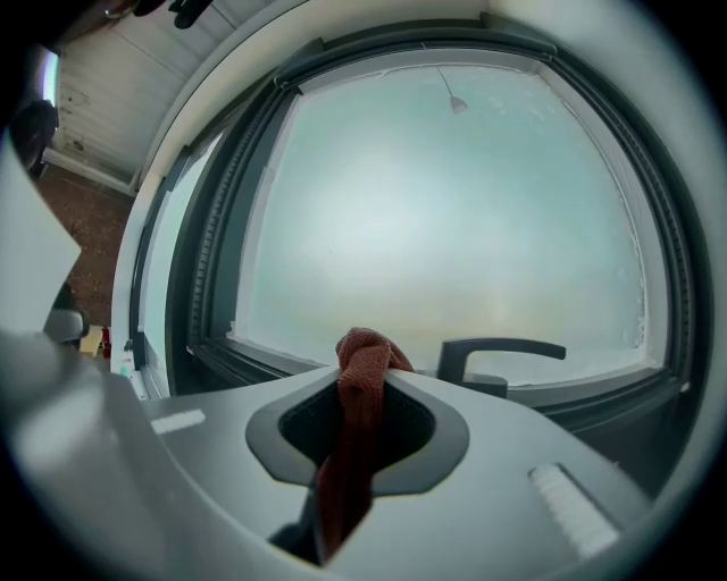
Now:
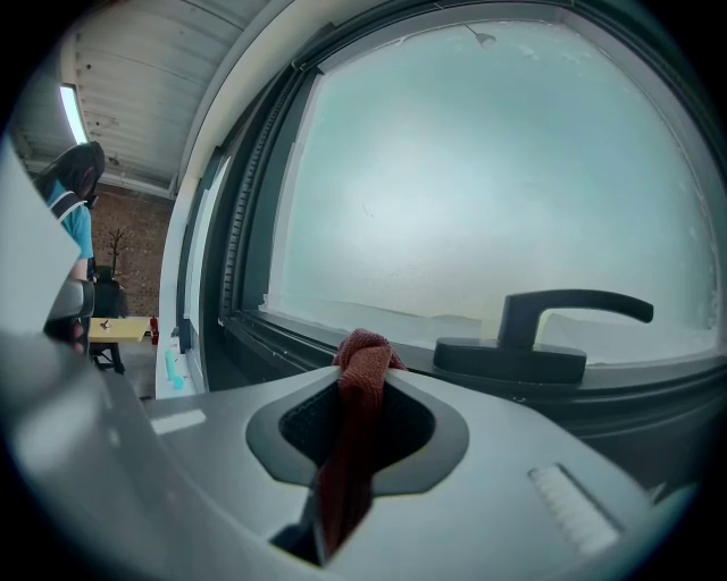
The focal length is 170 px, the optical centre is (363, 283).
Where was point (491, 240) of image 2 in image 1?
[437, 290]
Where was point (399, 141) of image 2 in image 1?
[368, 186]
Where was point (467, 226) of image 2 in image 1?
[419, 277]
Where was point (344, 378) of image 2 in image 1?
on the gripper
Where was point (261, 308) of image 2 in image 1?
[229, 335]
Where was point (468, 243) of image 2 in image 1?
[418, 292]
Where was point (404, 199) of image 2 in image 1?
[368, 246]
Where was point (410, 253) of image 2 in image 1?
[370, 297]
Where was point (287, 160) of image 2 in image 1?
[260, 181]
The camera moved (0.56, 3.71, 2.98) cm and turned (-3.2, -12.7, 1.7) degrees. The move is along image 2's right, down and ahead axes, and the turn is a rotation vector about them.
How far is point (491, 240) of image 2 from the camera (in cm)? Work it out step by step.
Same point in image 1: (437, 290)
Lens distortion: too large to triangulate
Estimated depth ≈ 13.9 cm
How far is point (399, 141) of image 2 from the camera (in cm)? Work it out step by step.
Same point in image 1: (368, 186)
Lens distortion: too large to triangulate
Estimated depth ≈ 19.5 cm
